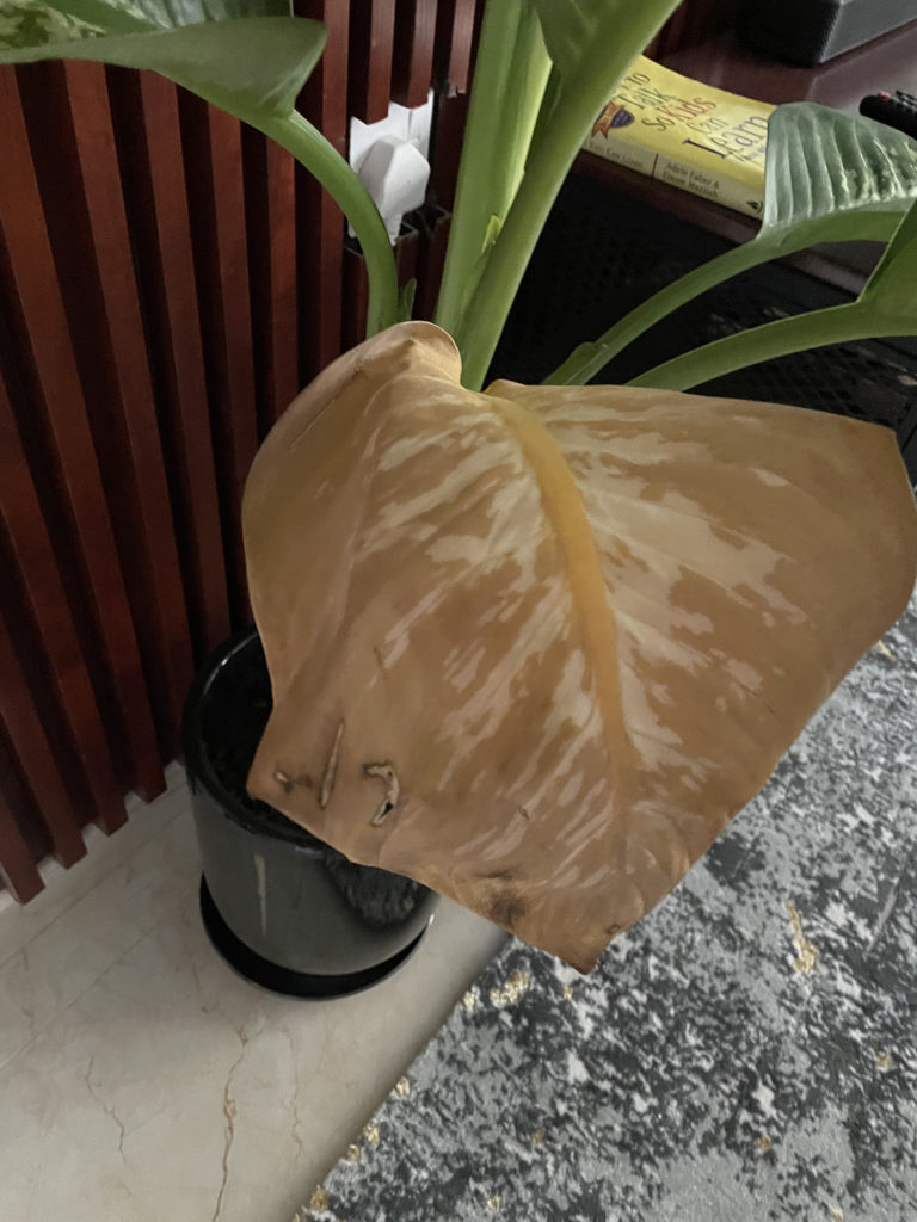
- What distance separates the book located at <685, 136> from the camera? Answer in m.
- 0.978 meters
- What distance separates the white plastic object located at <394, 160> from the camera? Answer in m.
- 0.945 meters
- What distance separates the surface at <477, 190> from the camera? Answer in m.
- 0.775 meters
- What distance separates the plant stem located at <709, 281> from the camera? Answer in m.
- 0.788 meters
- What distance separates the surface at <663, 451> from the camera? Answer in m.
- 0.614 meters
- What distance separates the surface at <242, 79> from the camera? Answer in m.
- 0.619 meters
